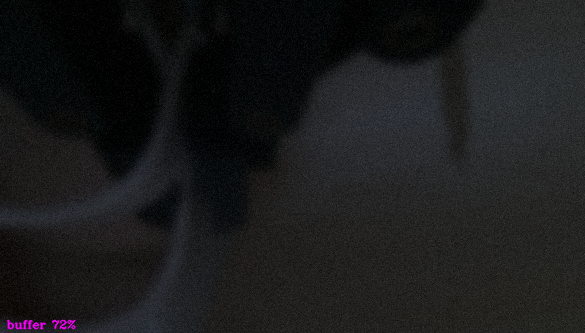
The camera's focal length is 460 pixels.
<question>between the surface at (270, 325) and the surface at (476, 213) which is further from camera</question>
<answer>the surface at (270, 325)</answer>
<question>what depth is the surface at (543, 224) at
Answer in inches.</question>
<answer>about 7.5 in</answer>
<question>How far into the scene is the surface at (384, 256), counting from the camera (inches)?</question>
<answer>about 8.1 in</answer>
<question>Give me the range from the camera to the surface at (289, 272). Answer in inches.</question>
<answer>about 8.4 in</answer>
